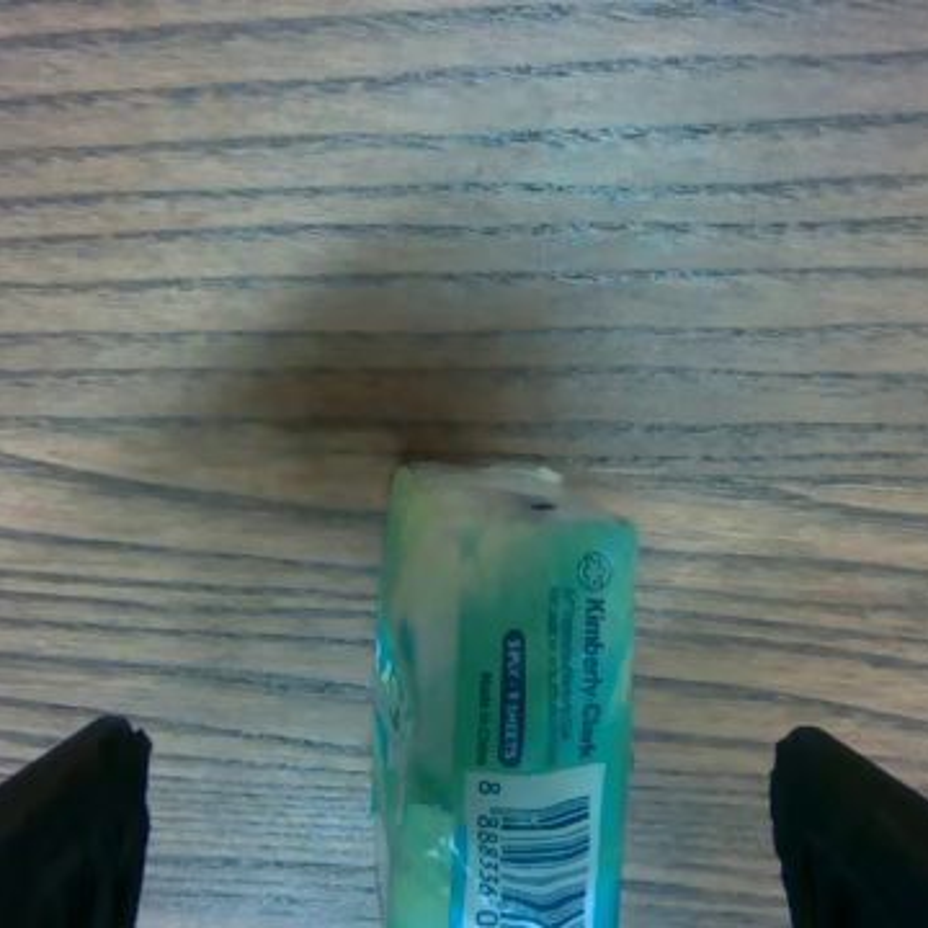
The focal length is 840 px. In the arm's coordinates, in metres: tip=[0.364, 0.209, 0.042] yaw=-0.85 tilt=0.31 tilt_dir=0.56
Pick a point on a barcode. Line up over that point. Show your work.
Barcode: pixel (532, 828)
Spot straight below the gripper: (481, 767)
Offset right in the picture ≈ 0.004 m
Offset up in the picture ≈ 0.002 m
Picture right, in the arm's axes = (cos(yaw), sin(yaw)) = (cos(-0.85), sin(-0.85)) = (0.660, -0.751)
Picture up, in the arm's axes = (-sin(yaw), cos(yaw)) = (0.751, 0.660)
Move = offset right * picture right + offset up * picture up = 0.004 * (0.660, -0.751) + 0.002 * (0.751, 0.660) = (0.004, -0.002) m
Target = tip + move = (0.364, 0.209) + (0.004, -0.002) = (0.368, 0.207) m
Length of the move = sqrt(0.004^2 + (-0.002)^2) = 0.004 m
Lined up before moving (within 0.02 m)? 0.004 < 0.02, so yes
